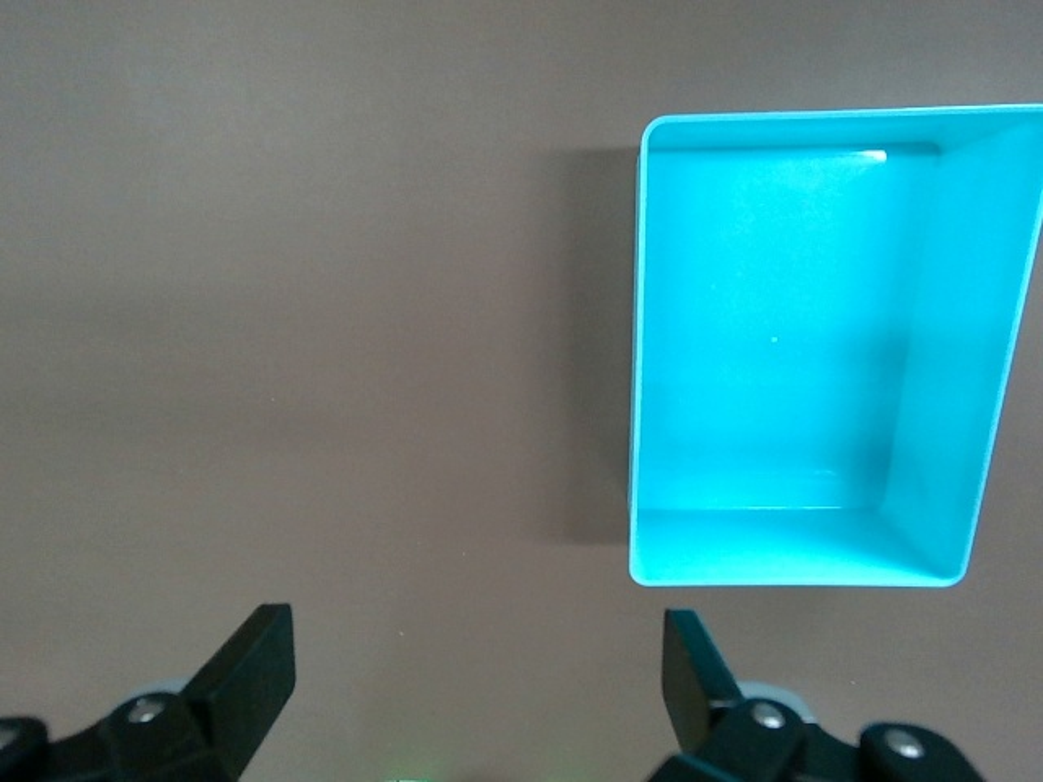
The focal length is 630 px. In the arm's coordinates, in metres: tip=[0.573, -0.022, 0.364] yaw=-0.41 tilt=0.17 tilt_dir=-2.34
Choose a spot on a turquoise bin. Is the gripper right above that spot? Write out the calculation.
Turquoise bin: pixel (835, 259)
Spot straight below the gripper: (533, 345)
Error right in the image ≈ 0.232 m
Error up in the image ≈ 0.067 m
Image right, in the arm's axes = (cos(yaw), sin(yaw)) = (cos(-0.41), sin(-0.41)) = (0.917, -0.399)
Image up, in the arm's axes = (-sin(yaw), cos(yaw)) = (0.399, 0.917)
Move = error right * image right + error up * image up = 0.232 * (0.917, -0.399) + 0.067 * (0.399, 0.917) = (0.239, -0.031) m
Target = tip + move = (0.573, -0.022) + (0.239, -0.031) = (0.812, -0.053) m
Distance to move = sqrt(0.239^2 + (-0.031)^2) = 0.241 m
Lined up (within 0.02 m)? 0.241 >= 0.02, so no
